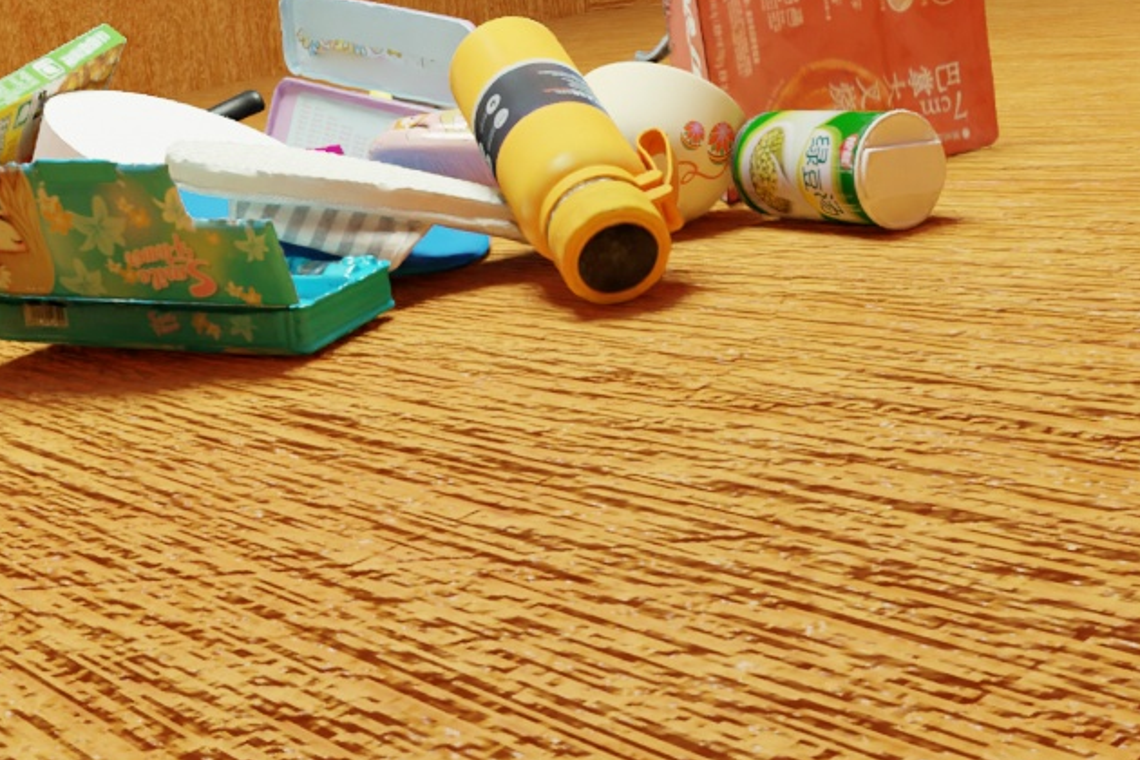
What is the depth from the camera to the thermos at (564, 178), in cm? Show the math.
Opposite edges: (463, 39), (658, 281)
Physical span across the view ~ 17.8 cm
Apparent span = sqrt((658 - 463)**2 + (281 - 39)**2) = 311 px
Focal length ~ 1660 px
Depth = focal length * physical span / apparent span = 1660 * 17.8 / 311 = 95.0 cm
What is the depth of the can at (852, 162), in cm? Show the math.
Opposite edges: (733, 169), (945, 169)
Physical span across the view ~ 12.6 cm
Apparent span = 945 - 733 = 212 px
Depth = focal length * physical span / apparent span = 1660 * 12.6 / 212 = 98.7 cm
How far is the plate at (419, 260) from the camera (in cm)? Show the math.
Opposite edges: (186, 210), (490, 251)
Physical span across the view ~ 19.8 cm
Apparent span = sqrt((490 - 186)**2 + (251 - 210)**2) = 307 px
Depth = focal length * physical span / apparent span = 1660 * 19.8 / 307 = 107.1 cm
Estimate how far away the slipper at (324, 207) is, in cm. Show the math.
Opposite edges: (167, 167), (525, 239)
Physical span across the view ~ 21.8 cm
Apparent span = sqrt((525 - 167)**2 + (239 - 167)**2) = 365 px
Depth = focal length * physical span / apparent span = 1660 * 21.8 / 365 = 99.1 cm
